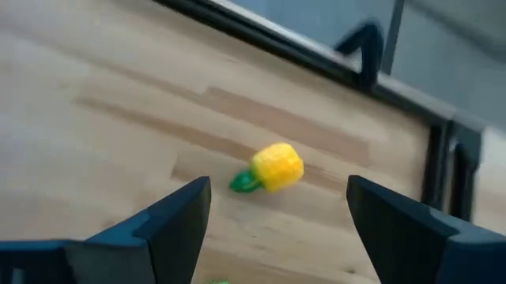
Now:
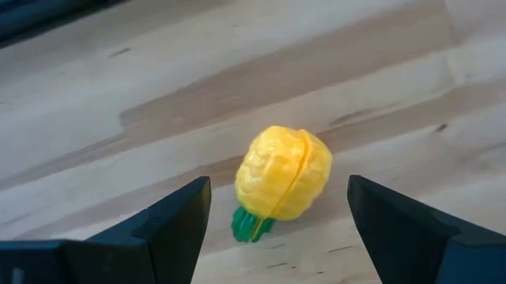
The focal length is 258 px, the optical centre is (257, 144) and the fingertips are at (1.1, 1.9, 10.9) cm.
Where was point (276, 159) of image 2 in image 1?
[283, 158]
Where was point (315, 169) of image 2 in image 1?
[295, 173]
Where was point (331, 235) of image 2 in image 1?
[270, 219]
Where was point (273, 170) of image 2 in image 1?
[280, 161]
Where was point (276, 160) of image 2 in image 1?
[282, 158]
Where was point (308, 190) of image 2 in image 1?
[284, 182]
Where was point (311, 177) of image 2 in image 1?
[290, 176]
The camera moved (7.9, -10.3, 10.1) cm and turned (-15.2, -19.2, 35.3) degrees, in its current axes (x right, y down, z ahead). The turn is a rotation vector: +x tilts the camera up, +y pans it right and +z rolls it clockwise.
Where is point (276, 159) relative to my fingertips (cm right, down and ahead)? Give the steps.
In image 1: (283, 158)
Lens distortion: small
Corrected for the turn = (283, 158) rotated by (15.2, 19.2, -35.3) degrees = (355, 42)
Disparity in y = 42 - 159 = -117 px
Pixels from centre = 42 - 144 = -102 px
Depth = (focal length · move down - pixels from centre · move ahead) / disparity = (258 · (-10.3) - (-102) · 10.1) / (-117) = (-2657.4 - (-1030.2)) / (-117) = -1627.2 / (-117) = 13.9 cm
Right of the camera = (x - centre x) · depth / focal length = (276 - 257) · 13.9 / 258 = 1.0 cm
Down from the camera = (y - centre y) · depth / focal length = (159 - 144) · 13.9 / 258 = 0.8 cm
From the fingertips = (right, down, depth) - fingertips = (1.0, 0.8, 13.9) - (1.1, 1.9, 10.9) = (-0.1, -1.1, 3.0) cm
If I closed now, would that point be between the fingertips? no
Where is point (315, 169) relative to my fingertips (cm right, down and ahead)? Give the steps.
In image 1: (295, 173)
Lens distortion: small
Corrected for the turn = (295, 173) rotated by (15.2, 19.2, -35.3) degrees = (377, 47)
Disparity in y = 47 - 169 = -122 px
Pixels from centre = 47 - 144 = -97 px
Depth = (focal length · move down - pixels from centre · move ahead) / disparity = (258 · (-10.3) - (-97) · 10.1) / (-122) = (-2657.4 - (-979.7)) / (-122) = -1677.7 / (-122) = 13.8 cm
Right of the camera = (x - centre x) · depth / focal length = (315 - 257) · 13.8 / 258 = 3.1 cm
Down from the camera = (y - centre y) · depth / focal length = (169 - 144) · 13.8 / 258 = 1.3 cm
From the fingertips = (right, down, depth) - fingertips = (3.1, 1.3, 13.8) - (1.1, 1.9, 10.9) = (2.0, -0.6, 2.9) cm
If I closed now, would that point be between the fingertips? no
